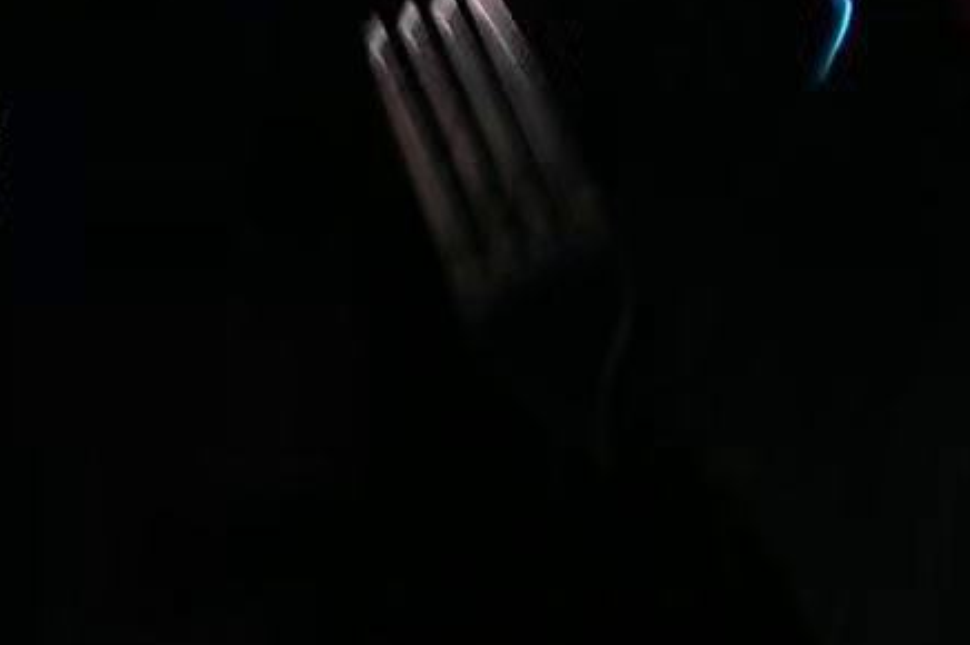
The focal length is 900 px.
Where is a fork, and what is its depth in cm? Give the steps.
Position in the image: (515, 212)
Endpoints: (439, 252), (599, 192)
Span in pixels = √((599 − 439)² + (252 − 192)²) = 171 px
Real span ≈ 2.2 cm
Depth = focal length × real span ÷ span in pixels = 900 × 2.2 ÷ 171 = 11.6 cm
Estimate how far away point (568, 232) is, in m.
0.112
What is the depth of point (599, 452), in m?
0.096
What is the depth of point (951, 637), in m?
0.096
